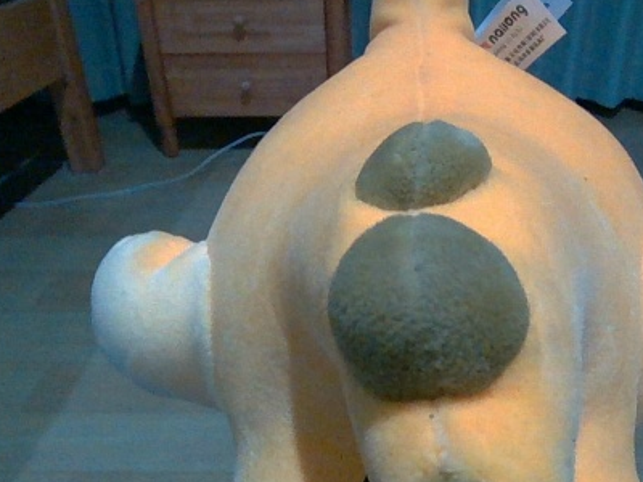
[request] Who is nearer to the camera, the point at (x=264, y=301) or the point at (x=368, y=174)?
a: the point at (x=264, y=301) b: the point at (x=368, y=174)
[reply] b
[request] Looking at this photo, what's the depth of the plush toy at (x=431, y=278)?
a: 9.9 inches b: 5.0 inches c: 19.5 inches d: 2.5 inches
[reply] d
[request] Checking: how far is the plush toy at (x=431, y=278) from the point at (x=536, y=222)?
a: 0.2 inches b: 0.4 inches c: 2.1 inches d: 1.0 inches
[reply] d
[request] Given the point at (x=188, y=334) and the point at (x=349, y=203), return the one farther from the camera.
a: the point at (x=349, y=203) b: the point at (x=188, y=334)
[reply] b
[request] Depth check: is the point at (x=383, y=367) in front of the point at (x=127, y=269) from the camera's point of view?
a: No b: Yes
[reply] b
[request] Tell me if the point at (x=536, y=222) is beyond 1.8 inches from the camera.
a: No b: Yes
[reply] b
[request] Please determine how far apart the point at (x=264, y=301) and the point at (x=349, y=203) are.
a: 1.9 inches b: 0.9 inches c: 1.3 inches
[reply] a
